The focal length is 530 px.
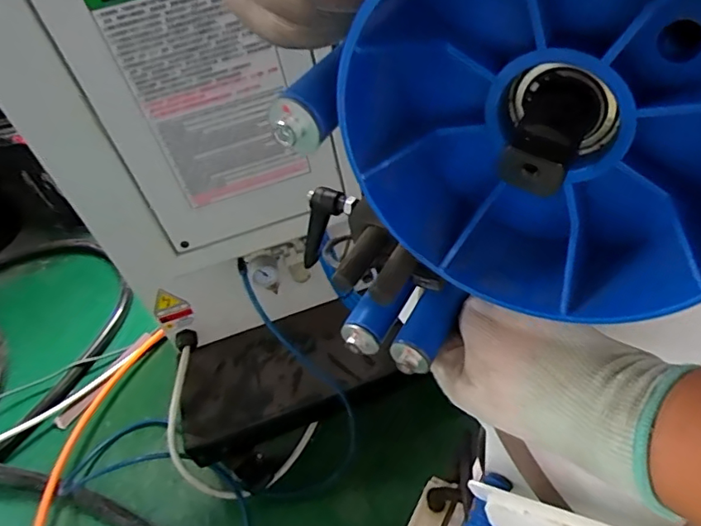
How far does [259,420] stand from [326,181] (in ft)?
1.467

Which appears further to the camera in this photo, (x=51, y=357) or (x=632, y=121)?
(x=51, y=357)

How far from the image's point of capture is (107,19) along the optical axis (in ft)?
1.525

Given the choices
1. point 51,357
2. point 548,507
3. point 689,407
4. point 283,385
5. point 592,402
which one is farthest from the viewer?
point 51,357

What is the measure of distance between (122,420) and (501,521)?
0.889m

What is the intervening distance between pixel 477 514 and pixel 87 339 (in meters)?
1.270

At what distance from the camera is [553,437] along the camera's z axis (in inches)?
8.51

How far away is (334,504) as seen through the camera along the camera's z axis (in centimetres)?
93.8

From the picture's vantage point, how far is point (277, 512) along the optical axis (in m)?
0.934

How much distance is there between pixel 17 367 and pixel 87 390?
10.18 inches

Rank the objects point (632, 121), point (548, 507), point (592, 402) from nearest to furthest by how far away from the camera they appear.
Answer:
1. point (632, 121)
2. point (592, 402)
3. point (548, 507)

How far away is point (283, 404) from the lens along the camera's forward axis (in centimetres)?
89.9

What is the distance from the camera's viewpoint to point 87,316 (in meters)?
1.477

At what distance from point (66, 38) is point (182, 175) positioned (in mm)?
162

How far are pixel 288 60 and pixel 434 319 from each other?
372 millimetres

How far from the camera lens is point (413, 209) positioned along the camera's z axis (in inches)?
7.99

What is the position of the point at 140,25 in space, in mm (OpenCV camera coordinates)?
(-181, -206, 475)

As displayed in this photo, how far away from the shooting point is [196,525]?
963 mm

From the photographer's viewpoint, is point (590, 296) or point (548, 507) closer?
point (590, 296)

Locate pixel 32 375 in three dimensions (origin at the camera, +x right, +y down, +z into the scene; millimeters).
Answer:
(-773, 274, 1351)

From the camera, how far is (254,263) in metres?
0.817

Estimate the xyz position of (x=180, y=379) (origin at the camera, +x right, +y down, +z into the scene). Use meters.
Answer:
(-0.290, 0.200, 0.935)

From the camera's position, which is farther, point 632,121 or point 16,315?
point 16,315
